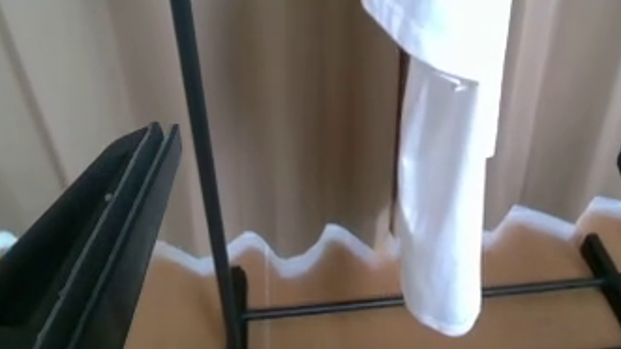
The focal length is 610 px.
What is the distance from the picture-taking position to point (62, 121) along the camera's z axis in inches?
43.30

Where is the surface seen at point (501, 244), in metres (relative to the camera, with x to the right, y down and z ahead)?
(0.428, 0.157, 1.345)

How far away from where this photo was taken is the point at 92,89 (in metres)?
1.063

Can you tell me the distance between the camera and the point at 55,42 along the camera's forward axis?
1003 mm

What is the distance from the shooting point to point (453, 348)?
1.142 metres

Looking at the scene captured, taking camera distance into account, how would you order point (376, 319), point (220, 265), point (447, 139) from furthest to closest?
point (376, 319) → point (220, 265) → point (447, 139)

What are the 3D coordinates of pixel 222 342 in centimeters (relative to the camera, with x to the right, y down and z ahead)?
(-16.7, 31.9, 117.9)

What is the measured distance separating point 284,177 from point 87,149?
36.6 centimetres

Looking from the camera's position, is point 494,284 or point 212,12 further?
point 494,284

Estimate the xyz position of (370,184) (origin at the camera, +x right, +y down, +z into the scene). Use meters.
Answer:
(0.123, 0.020, 1.246)

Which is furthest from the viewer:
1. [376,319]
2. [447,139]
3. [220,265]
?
[376,319]

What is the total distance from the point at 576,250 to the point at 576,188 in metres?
0.140

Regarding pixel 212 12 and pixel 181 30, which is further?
pixel 212 12

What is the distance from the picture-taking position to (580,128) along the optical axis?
121.9 centimetres

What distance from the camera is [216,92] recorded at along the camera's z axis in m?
1.100

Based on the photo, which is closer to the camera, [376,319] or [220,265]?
[220,265]

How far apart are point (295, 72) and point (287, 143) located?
5.74 inches

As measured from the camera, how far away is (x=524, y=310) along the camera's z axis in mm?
1201

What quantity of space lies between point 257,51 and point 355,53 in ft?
0.557

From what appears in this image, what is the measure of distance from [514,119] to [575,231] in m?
0.344

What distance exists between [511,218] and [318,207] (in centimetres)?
46.4

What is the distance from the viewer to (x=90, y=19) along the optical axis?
3.235 ft

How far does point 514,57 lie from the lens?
42.61 inches
